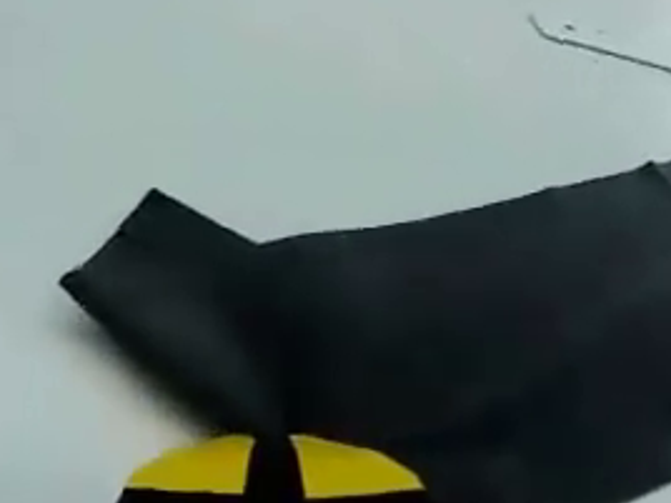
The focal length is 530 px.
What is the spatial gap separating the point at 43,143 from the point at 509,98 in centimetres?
24.5

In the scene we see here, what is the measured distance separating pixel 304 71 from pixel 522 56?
6.16 inches

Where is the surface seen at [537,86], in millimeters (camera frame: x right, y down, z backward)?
(126, -98, -297)

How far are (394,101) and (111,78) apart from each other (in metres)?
0.15

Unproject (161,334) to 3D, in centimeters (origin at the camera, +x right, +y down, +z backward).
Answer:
(-4.8, 2.4, -14.2)

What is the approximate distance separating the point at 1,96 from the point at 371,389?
24.8 centimetres

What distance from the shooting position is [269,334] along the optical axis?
0.493 feet

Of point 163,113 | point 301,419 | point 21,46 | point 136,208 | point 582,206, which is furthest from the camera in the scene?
point 21,46

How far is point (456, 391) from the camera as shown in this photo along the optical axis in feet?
0.47

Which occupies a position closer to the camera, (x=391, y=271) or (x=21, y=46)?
(x=391, y=271)

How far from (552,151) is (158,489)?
0.23 m

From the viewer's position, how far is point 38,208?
0.18 m

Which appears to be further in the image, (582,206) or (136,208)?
(582,206)

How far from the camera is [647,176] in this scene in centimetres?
23.4

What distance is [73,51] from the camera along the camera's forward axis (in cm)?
27.9

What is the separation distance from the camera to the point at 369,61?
29.1cm

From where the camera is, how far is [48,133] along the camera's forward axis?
219 millimetres

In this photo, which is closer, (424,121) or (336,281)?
(336,281)

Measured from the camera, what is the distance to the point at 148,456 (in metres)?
0.13

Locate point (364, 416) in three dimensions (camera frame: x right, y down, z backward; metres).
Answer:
(0.008, 0.044, -0.138)

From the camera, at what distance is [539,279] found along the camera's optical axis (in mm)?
176

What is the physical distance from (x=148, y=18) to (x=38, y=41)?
7.7 centimetres

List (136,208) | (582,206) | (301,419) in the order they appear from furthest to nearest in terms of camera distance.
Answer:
(582,206) > (136,208) > (301,419)
